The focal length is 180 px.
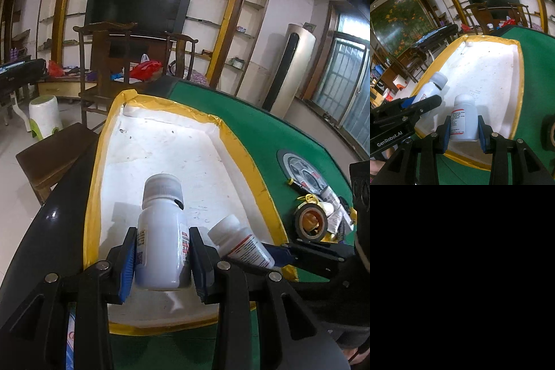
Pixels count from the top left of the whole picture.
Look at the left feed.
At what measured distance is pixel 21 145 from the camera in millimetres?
952

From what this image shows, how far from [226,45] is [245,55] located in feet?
0.84

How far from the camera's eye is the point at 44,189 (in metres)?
0.42

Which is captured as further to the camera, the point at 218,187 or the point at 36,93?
the point at 36,93

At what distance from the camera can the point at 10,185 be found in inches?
28.50

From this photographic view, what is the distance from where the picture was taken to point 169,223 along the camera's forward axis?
0.10 m

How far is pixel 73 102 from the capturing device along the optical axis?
1595mm

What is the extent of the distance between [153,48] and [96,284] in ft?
7.08

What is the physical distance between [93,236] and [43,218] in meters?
0.07

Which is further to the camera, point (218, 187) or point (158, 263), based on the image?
point (218, 187)

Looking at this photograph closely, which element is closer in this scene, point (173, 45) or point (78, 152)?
point (78, 152)

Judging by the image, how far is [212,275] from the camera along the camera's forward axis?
0.247 ft

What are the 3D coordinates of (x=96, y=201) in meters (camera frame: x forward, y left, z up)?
(0.109, 0.060, -0.011)

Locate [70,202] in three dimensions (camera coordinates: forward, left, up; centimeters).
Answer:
(14.2, 10.8, -1.7)

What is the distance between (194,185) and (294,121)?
203.6cm

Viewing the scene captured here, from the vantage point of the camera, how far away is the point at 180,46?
1.06 metres

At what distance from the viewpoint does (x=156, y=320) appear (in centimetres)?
9.6
